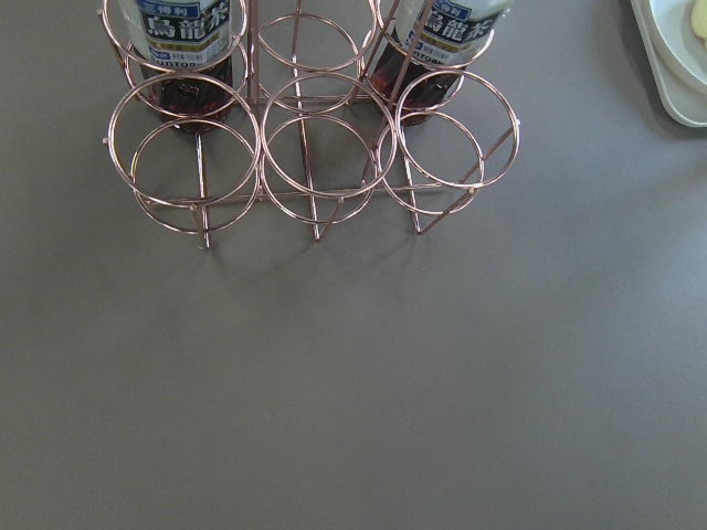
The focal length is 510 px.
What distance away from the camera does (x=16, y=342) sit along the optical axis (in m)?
0.37

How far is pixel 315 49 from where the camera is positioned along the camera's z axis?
46.7 cm

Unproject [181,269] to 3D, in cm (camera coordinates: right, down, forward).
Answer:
(-13.4, 0.2, 40.0)

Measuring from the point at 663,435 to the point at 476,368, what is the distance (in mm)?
181

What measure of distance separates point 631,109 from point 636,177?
74 millimetres

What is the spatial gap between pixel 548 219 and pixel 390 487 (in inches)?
10.76

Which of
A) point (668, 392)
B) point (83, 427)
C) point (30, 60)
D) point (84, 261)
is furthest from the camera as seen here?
point (668, 392)

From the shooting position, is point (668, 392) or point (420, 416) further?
point (668, 392)

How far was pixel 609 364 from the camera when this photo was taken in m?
0.45

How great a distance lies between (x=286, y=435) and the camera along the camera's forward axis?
38.8 cm

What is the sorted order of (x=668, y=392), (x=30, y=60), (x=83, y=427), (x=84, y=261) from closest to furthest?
(x=83, y=427)
(x=84, y=261)
(x=30, y=60)
(x=668, y=392)

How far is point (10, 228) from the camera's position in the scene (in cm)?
38.1

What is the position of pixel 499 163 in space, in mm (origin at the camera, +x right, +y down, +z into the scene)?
(136, -97, 478)

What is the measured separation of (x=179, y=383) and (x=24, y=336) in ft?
0.37

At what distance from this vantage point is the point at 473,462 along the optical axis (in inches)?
16.16

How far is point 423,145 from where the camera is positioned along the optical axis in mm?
467

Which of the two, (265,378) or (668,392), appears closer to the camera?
(265,378)

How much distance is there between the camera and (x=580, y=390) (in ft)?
1.45

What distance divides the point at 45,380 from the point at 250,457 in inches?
6.11

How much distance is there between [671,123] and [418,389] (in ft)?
1.26

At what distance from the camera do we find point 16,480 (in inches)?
13.66

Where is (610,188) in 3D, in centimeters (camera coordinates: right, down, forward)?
(24.7, -7.7, 49.4)

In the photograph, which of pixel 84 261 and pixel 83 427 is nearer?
pixel 83 427
